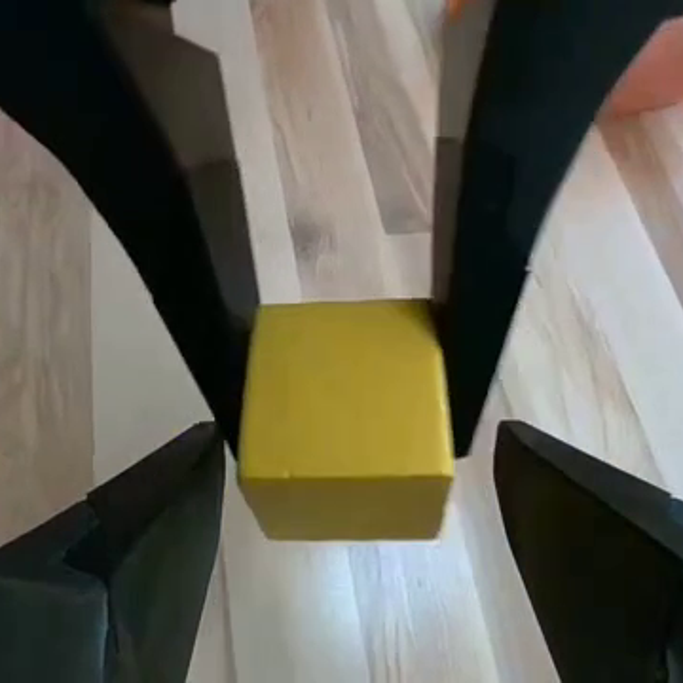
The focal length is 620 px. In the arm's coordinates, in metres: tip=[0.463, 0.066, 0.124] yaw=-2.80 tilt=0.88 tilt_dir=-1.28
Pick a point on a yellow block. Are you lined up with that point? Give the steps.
Yellow block: at (348, 452)
Where the gripper would land, going straight down: (358, 448)
Gap right in the image ≈ -0.005 m
Gap up in the image ≈ -0.010 m
Image right, in the arm's axes = (cos(yaw), sin(yaw)) = (cos(-2.80), sin(-2.80)) = (-0.942, -0.335)
Image up, in the arm's axes = (-sin(yaw), cos(yaw)) = (0.335, -0.942)
Move = gap right · image right + gap up · image up = -0.005 · (-0.942, -0.335) + (-0.010) · (0.335, -0.942) = (0.001, 0.011) m
Goal = tip + move = (0.463, 0.066) + (0.001, 0.011) = (0.464, 0.077) m
Length of the move = √(0.001² + 0.011²) = 0.011 m
Lined up (within 0.02 m)? 0.011 < 0.02, so yes
